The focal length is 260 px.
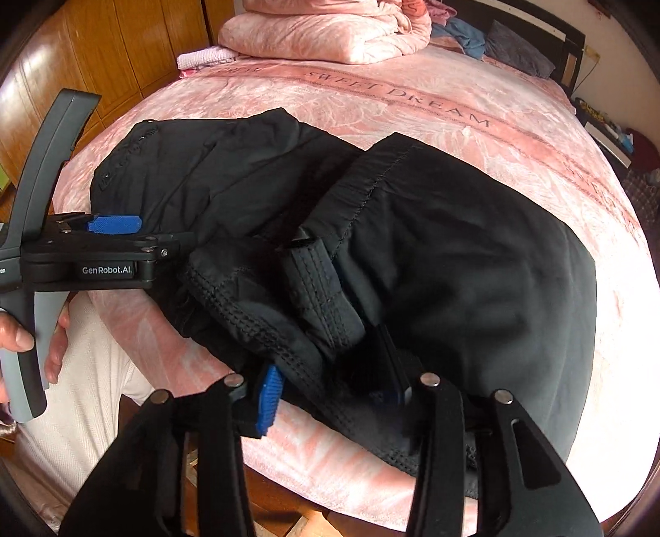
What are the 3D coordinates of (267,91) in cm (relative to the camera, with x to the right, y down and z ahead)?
(-12.5, -35.4, 40.9)

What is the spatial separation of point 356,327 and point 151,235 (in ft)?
0.443

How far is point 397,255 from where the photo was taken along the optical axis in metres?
0.134

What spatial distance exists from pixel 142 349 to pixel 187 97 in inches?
25.15

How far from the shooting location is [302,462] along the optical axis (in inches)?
4.82

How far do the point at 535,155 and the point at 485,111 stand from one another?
0.150m

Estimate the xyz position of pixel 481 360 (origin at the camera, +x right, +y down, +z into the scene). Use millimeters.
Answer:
(70, 42, 97)

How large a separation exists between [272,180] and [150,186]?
6.05 inches

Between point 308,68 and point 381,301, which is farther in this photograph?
point 308,68

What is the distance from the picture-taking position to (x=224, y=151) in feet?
0.765

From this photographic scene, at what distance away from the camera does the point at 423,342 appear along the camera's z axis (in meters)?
0.112

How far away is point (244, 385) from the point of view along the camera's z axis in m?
0.075

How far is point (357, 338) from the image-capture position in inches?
4.62

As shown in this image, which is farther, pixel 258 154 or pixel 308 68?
pixel 308 68

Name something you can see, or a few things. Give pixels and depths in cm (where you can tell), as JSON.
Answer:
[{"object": "folded cuffs", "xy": [317, 305], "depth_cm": 11.1}, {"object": "wardrobe", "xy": [101, 60]}, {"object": "folded quilt", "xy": [321, 32]}]

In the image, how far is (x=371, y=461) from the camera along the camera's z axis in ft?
0.394

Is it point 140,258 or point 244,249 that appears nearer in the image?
point 140,258

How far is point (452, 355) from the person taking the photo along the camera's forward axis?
10.4 centimetres
